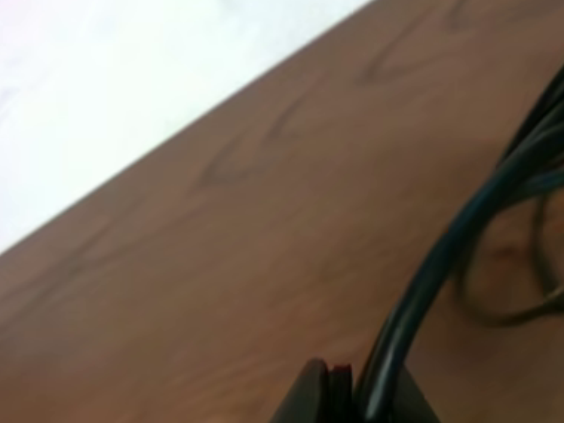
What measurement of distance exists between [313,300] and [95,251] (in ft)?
0.978

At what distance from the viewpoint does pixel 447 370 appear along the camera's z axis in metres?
0.294

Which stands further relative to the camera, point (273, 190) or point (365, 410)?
point (273, 190)

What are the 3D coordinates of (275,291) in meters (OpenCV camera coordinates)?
(-0.004, 0.066, 0.401)

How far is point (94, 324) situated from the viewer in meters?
0.508

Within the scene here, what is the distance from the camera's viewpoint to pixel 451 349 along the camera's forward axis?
29.8 centimetres

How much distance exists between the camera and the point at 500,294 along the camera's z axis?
0.970 ft

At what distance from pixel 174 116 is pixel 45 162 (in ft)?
0.504

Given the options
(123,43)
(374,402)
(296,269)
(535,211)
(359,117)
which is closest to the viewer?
(374,402)

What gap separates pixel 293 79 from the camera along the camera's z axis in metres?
0.520

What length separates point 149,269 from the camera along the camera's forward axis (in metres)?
0.501

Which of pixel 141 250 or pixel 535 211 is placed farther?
pixel 141 250

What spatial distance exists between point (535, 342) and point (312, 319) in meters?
0.161

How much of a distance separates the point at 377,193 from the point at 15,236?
498 mm

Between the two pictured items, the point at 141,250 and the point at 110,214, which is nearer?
the point at 141,250

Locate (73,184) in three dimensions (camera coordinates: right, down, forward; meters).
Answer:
(-0.246, -0.032, 0.621)

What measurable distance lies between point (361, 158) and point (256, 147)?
0.127m

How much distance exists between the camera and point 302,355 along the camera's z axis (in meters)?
0.358

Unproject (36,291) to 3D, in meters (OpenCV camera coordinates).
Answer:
(-0.274, 0.091, 0.591)

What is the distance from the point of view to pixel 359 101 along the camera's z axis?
0.450m

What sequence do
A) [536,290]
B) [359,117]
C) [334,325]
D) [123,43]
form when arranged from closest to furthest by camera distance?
[536,290]
[334,325]
[359,117]
[123,43]

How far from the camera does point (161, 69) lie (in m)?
0.532

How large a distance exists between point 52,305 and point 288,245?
30.0 centimetres
